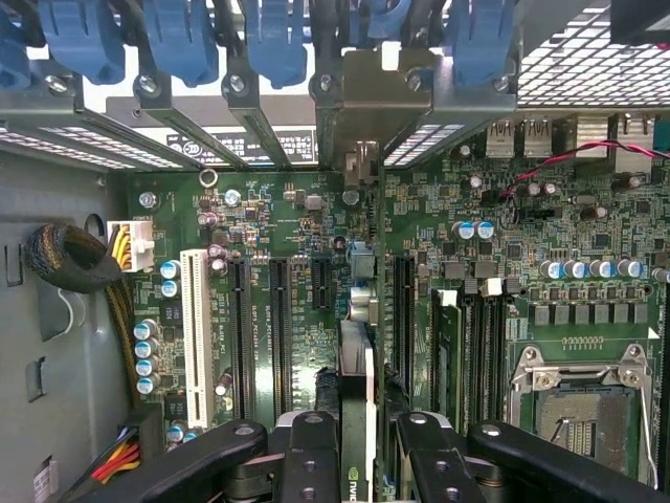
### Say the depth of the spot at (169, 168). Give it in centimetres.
about 19.1 centimetres

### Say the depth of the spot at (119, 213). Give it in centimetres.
about 20.0 centimetres

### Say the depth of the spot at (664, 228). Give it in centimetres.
about 21.0 centimetres

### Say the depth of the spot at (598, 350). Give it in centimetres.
about 21.4 centimetres

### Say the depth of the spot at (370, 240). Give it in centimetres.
about 20.5 centimetres

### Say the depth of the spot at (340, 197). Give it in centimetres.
about 20.4 centimetres

